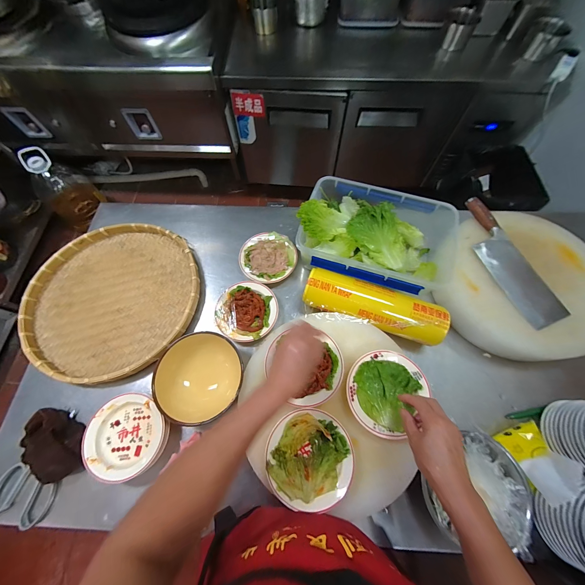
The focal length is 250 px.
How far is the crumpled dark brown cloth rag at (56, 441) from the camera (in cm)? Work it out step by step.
Edges: (52, 407), (52, 483)
True size: about 15.8 cm
Size in pixels = 483 - 407 = 76 px
Distance = focal length * true size / size in pixels = 250 * 15.8 / 76 = 52.0 cm
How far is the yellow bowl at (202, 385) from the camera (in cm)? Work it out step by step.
Edges: (196, 332), (196, 426)
True size: about 21.0 cm
Size in pixels = 426 - 332 = 94 px
Distance = focal length * true size / size in pixels = 250 * 21.0 / 94 = 55.9 cm
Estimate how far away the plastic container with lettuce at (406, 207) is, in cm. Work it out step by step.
Edges: (299, 222), (452, 265)
True size: about 42.9 cm
Size in pixels = sqrt((452 - 299)^2 + (265 - 222)^2) = 159 px
Distance = focal length * true size / size in pixels = 250 * 42.9 / 159 = 67.5 cm
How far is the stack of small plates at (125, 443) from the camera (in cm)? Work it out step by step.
Edges: (124, 394), (124, 482)
True size: about 18.8 cm
Size in pixels = 482 - 394 = 88 px
Distance = focal length * true size / size in pixels = 250 * 18.8 / 88 = 53.4 cm
